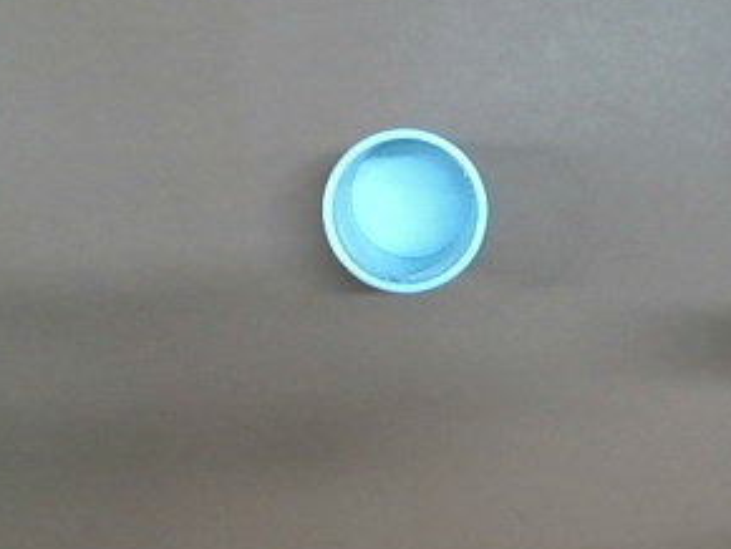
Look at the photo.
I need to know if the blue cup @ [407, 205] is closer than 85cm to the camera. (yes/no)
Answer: yes
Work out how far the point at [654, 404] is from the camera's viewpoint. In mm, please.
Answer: Roughly 633mm from the viewpoint.
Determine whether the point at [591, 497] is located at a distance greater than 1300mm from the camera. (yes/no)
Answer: no
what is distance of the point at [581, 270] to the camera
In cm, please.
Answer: 62.6cm from the camera.
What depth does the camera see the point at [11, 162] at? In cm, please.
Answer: About 65.0cm.
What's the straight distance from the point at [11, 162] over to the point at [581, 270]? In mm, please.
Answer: About 377mm.
